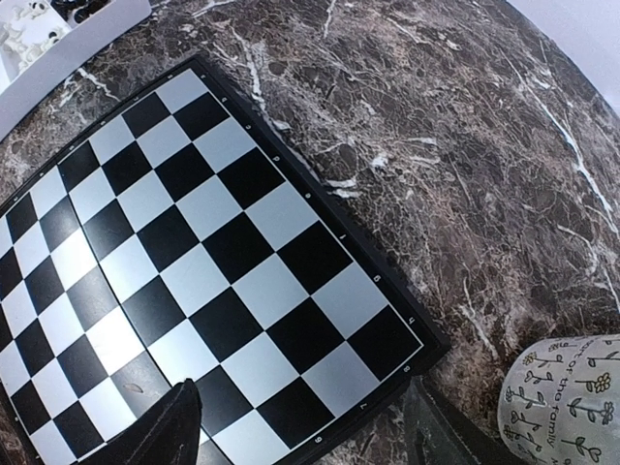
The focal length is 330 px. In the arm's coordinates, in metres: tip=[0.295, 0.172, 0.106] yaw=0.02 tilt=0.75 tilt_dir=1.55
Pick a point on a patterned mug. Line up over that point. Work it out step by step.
Patterned mug: at (560, 389)
Going straight down, the gripper lands at: (297, 372)
Error right in the picture: about 0.135 m
Error up in the picture: about -0.020 m
Picture right, in the arm's axes = (cos(yaw), sin(yaw)) = (cos(0.02), sin(0.02)) = (1.000, 0.020)
Picture up, in the arm's axes = (-sin(yaw), cos(yaw)) = (-0.020, 1.000)
Move = error right * picture right + error up * picture up = 0.135 * (1.000, 0.020) + (-0.020) * (-0.020, 1.000) = (0.135, -0.017) m
New position = tip + move = (0.295, 0.172) + (0.135, -0.017) = (0.430, 0.155) m
Distance to move = sqrt(0.135^2 + (-0.017)^2) = 0.136 m
Already lined up (within 0.02 m)? 0.136 >= 0.02, so no
